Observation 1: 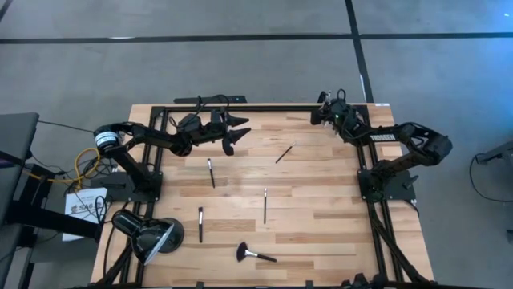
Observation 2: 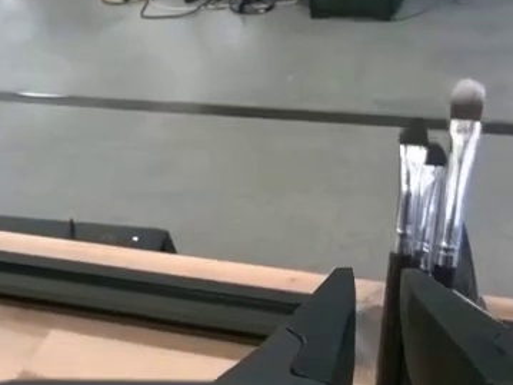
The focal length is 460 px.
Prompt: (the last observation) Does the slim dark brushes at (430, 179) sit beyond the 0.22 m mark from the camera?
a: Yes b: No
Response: b

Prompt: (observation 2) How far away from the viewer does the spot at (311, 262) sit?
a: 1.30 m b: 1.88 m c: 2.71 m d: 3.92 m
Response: a

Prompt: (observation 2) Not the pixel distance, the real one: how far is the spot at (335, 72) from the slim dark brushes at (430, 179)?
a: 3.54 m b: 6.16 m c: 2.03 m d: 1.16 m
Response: c

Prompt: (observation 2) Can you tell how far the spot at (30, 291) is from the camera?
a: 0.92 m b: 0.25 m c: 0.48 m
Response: b

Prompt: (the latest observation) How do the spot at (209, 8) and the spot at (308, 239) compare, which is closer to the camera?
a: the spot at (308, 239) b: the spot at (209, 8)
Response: a

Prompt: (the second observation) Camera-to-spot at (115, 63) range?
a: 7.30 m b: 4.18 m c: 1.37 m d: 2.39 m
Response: d

